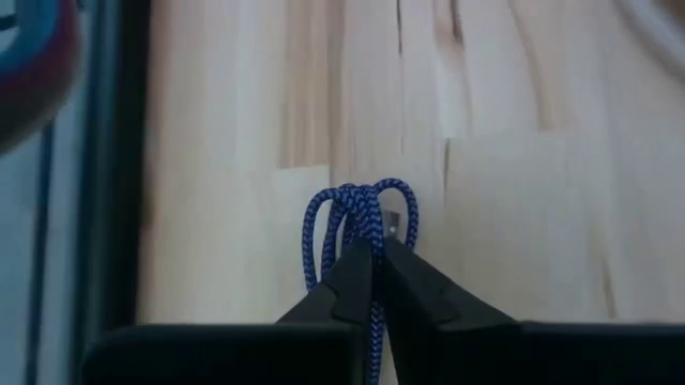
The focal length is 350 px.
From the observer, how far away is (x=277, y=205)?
0.15 metres

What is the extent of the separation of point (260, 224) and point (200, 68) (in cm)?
8.7

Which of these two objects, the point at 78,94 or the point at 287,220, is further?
the point at 78,94

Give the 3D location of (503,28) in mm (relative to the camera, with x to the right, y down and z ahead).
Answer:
(61, -65, 132)

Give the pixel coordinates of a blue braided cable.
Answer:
[359, 215]

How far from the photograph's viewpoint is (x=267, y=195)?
15.5 cm

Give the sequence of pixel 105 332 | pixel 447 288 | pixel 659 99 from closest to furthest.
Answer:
pixel 447 288 < pixel 659 99 < pixel 105 332

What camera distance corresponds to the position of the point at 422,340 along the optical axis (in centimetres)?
6.4

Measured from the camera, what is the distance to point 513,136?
4.99 inches

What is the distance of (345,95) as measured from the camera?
149 mm

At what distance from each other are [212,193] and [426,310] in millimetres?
129

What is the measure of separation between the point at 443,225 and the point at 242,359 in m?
0.11

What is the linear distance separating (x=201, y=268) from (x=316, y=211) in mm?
70

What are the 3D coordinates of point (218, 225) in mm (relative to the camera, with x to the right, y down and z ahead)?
(-58, 13, 161)

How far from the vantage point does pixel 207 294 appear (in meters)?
0.16

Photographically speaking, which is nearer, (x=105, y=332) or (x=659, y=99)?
(x=659, y=99)

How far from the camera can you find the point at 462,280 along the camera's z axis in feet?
0.41

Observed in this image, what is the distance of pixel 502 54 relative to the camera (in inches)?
5.17
